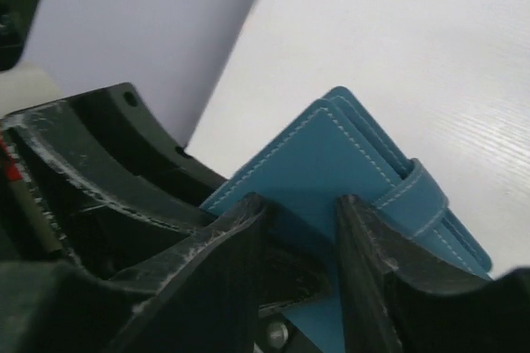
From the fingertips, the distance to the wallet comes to one inch.
